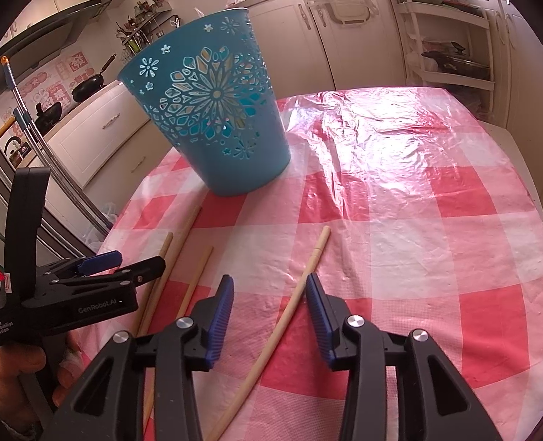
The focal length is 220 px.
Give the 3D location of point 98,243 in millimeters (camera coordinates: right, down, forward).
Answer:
(-625, 79, 611)

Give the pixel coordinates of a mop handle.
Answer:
[28,131]

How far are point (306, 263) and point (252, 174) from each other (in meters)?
0.10

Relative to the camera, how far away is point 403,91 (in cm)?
25.0

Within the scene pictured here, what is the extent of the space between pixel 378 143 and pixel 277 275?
16.2 centimetres

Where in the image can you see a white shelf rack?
(455, 80)

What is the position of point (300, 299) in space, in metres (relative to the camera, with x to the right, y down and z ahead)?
(0.017, 0.047, 0.124)

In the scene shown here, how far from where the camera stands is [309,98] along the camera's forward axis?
0.32 meters

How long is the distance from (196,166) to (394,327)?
0.653 ft

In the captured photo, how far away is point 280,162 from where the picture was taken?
0.21 m

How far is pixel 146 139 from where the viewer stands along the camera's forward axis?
1.18 meters

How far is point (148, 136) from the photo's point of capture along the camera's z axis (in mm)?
1188

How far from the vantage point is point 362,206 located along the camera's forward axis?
153 millimetres

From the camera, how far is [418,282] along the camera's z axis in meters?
0.10

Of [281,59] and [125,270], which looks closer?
[125,270]

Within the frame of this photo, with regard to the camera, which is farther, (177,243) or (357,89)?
(357,89)

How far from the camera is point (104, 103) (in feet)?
2.70

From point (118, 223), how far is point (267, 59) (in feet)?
3.37

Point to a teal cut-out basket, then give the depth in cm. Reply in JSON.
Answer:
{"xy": [217, 131], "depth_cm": 15.7}

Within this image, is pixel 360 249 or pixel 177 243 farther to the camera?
pixel 177 243
